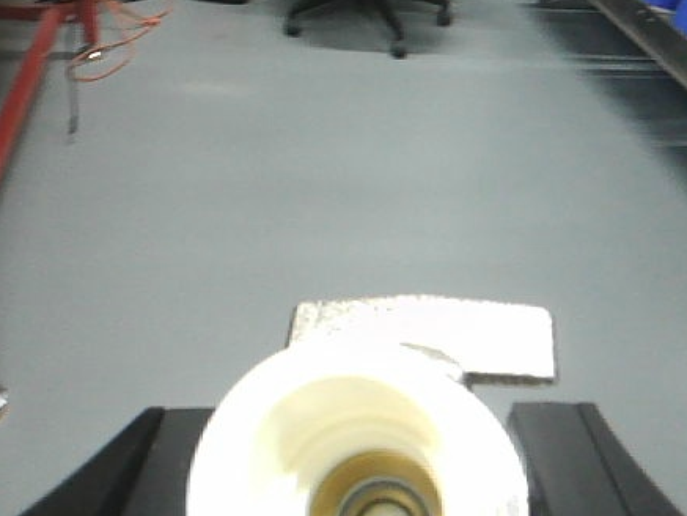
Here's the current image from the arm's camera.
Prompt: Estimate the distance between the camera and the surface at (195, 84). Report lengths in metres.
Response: It's about 2.32 metres away.

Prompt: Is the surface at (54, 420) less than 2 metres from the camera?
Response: Yes.

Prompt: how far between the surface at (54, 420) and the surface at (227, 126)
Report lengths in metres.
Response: Just about 1.06 metres.

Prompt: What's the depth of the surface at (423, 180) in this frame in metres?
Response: Its depth is about 2.07 metres.

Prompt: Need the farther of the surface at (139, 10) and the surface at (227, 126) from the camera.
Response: Probably the surface at (139, 10).

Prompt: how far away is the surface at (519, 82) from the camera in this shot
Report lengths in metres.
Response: The camera is 2.61 metres from the surface at (519, 82).

